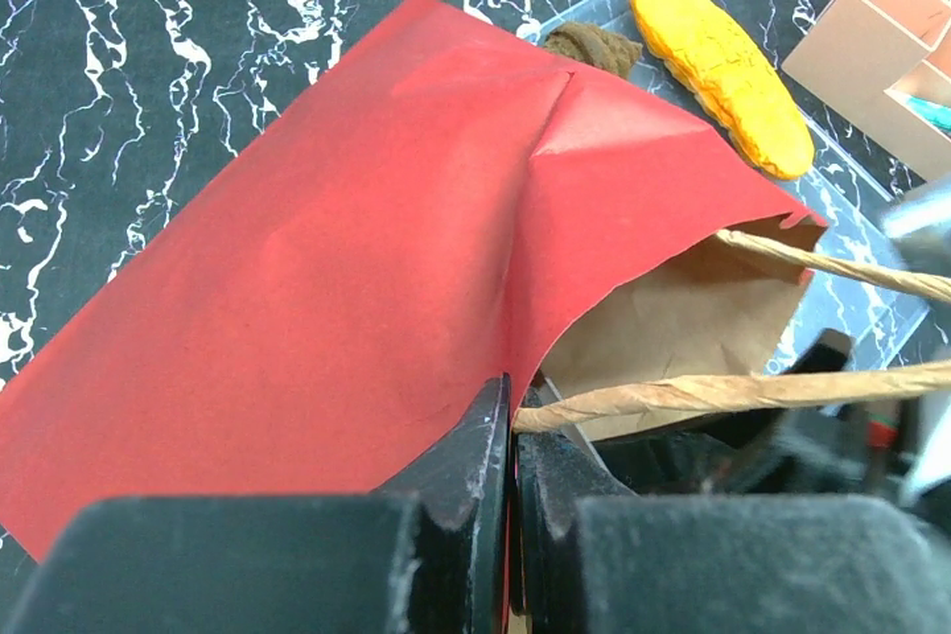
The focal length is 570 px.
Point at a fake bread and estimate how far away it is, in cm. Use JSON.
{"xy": [696, 38], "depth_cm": 46.3}
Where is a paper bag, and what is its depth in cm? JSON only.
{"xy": [474, 181], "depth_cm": 16.4}
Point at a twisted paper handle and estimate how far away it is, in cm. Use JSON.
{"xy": [548, 416], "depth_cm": 11.1}
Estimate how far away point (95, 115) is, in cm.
37.8
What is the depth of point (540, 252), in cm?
13.4
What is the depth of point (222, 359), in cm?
16.6
